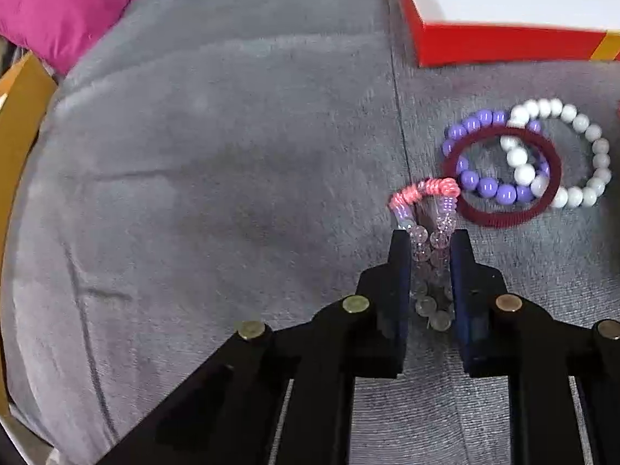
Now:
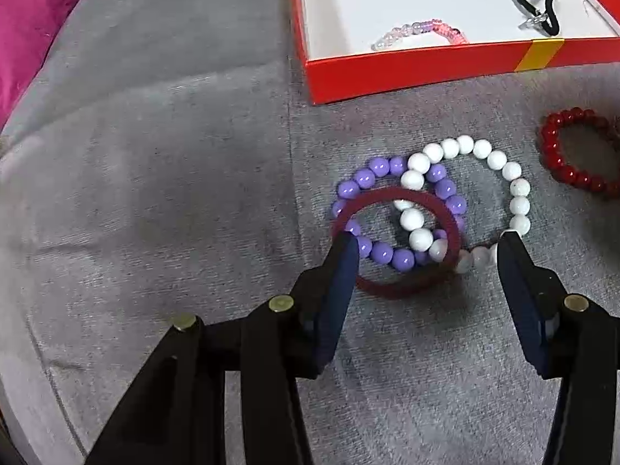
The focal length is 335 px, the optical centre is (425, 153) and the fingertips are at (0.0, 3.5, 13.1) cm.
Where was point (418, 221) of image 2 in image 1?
[523, 158]
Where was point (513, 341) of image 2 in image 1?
[597, 281]
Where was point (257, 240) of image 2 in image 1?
[363, 170]
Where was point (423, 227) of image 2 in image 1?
[527, 163]
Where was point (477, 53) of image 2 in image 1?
[561, 36]
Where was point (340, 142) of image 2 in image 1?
[446, 97]
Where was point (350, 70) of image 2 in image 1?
[456, 37]
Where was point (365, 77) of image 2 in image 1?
[467, 45]
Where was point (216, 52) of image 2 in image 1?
[309, 20]
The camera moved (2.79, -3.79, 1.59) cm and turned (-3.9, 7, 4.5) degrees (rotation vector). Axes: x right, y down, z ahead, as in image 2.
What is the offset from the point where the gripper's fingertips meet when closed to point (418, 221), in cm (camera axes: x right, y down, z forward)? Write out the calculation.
Same point in image 1: (523, 158)
Lens distortion: small
Corrected for the turn = (523, 158) rotated by (3.9, -7, -4.5) degrees = (479, 129)
Parallax in y = 129 - 221 = -92 px
Pixels from centre = 129 - 153 = -24 px
Depth = (focal length · move down - pixels from centre · move ahead) / parallax = (335 · (-3.79) - (-24) · 1.59) / (-92) = (-1269.65 - (-38.16)) / (-92) = -1231.49 / (-92) = 13.4 cm
Right of the camera = (x - centre x) · depth / focal length = (418 - 425) · 13.4 / 335 = -0.3 cm
Down from the camera = (y - centre y) · depth / focal length = (221 - 153) · 13.4 / 335 = 2.7 cm
From the fingertips = (right, down, depth) - fingertips = (-0.3, 2.7, 13.4) - (0.0, 3.5, 13.1) = (-0.3, -0.8, 0.3) cm
Would the fingertips close on that exact spot? maybe
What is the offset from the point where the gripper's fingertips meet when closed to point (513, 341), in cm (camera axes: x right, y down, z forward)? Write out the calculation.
Same point in image 1: (597, 281)
Lens distortion: too large to triangulate
Depth ≈ 12.5 cm
Right of the camera ≈ 3.8 cm
Down from the camera ≈ 8.1 cm
From the fingertips = (right, down, depth) - fingertips = (3.8, 8.1, 12.5) - (0.0, 3.5, 13.1) = (3.8, 4.6, -0.6) cm
Would the fingertips close on that exact spot? no
